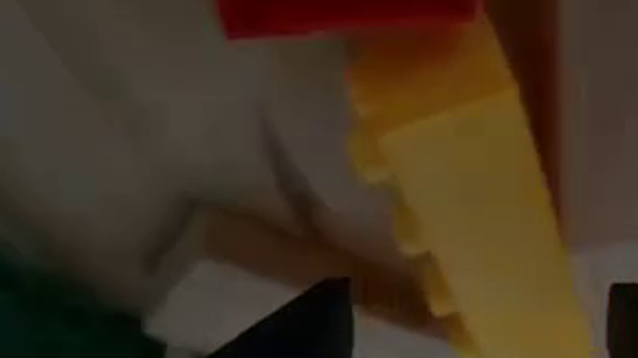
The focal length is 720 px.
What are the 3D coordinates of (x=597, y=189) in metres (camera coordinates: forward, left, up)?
(0.118, -0.048, -0.002)

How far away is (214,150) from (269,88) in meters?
0.02

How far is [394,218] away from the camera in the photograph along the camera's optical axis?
104 millimetres

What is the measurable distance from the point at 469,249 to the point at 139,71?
5.9cm

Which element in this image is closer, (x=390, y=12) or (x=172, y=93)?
(x=390, y=12)

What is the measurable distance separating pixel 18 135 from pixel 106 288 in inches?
1.51

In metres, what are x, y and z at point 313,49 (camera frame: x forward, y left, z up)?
(0.116, 0.000, 0.021)

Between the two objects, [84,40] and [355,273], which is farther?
[355,273]

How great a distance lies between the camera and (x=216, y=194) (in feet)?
0.44

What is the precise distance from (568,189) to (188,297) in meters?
0.07

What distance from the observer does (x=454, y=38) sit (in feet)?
0.30

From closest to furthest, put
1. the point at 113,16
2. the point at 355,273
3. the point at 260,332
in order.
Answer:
the point at 260,332
the point at 113,16
the point at 355,273

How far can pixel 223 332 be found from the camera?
14.1 cm

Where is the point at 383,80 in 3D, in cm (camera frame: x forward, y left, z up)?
(9.3, -0.9, 1.3)

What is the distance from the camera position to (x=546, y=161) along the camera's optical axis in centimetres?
11.7

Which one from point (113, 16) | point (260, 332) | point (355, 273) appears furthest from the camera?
point (355, 273)

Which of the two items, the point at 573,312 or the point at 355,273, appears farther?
the point at 355,273

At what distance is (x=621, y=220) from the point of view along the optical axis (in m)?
0.12

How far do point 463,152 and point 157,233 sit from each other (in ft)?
0.23

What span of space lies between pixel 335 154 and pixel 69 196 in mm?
48

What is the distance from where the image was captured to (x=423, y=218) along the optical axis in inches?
3.85

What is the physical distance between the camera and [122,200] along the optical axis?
0.14 metres

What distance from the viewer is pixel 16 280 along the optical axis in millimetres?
142
